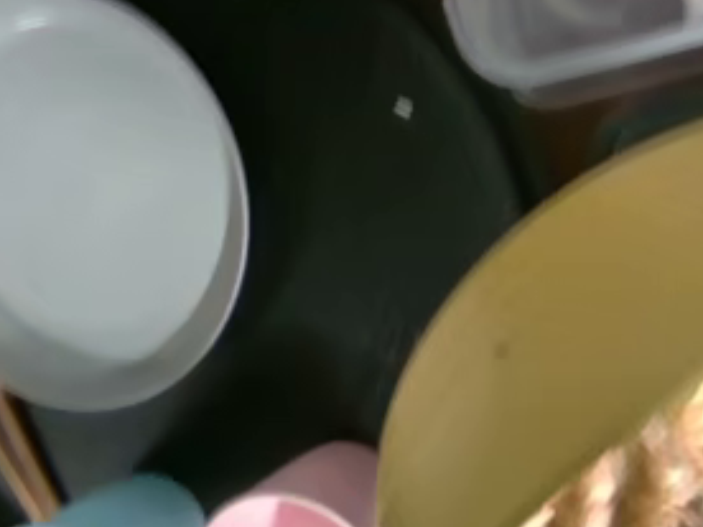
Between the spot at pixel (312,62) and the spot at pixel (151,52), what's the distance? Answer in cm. 6.9
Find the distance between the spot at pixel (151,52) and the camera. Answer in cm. 35.8
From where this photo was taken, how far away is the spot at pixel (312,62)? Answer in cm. 34.9
